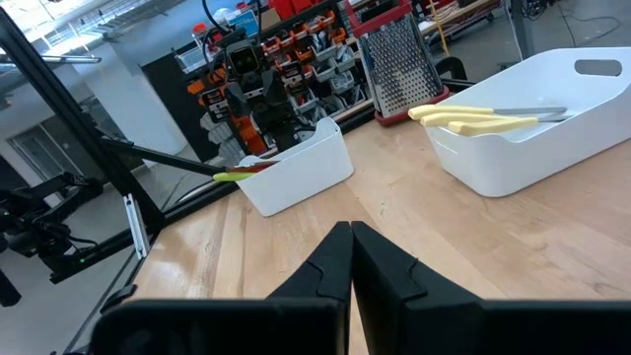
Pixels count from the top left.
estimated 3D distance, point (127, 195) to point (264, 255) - 43 centimetres.
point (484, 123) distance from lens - 32 centimetres.
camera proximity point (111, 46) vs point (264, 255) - Point (264, 255).
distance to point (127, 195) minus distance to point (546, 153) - 39 centimetres.
